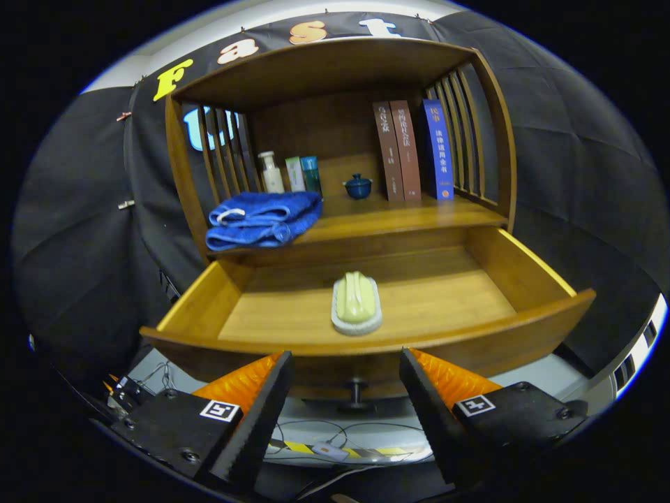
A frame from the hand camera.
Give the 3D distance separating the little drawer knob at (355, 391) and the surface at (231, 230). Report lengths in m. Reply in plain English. Somewhere around 0.329 meters.
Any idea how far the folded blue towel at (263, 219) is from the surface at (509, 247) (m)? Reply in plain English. Roughly 0.391 meters.
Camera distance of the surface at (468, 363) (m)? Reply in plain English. Close to 0.154 meters.
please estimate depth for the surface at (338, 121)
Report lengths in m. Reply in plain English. Around 0.545 meters.
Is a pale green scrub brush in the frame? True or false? true
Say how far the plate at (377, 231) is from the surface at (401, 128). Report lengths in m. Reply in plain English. I don't see a plate.
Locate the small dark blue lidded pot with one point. (357, 186)
